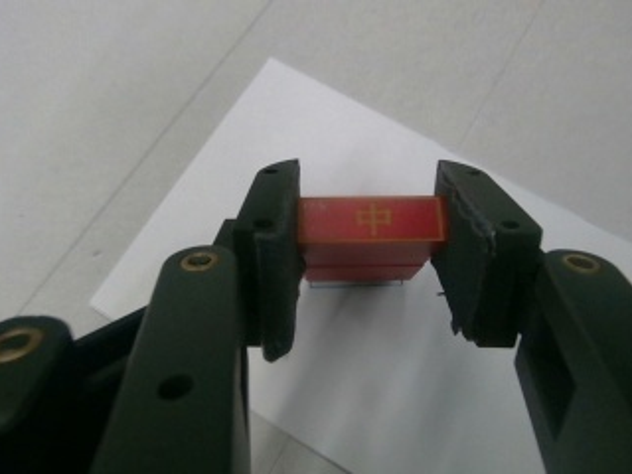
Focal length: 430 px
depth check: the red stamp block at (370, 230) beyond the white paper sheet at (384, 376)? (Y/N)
N
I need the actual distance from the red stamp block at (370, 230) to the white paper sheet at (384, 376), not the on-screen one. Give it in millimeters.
52
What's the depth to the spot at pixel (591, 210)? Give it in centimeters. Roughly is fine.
14
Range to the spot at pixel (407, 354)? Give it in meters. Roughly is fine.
0.13
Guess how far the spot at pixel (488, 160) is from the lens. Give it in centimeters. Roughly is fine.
15
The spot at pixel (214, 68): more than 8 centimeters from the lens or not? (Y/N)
Y
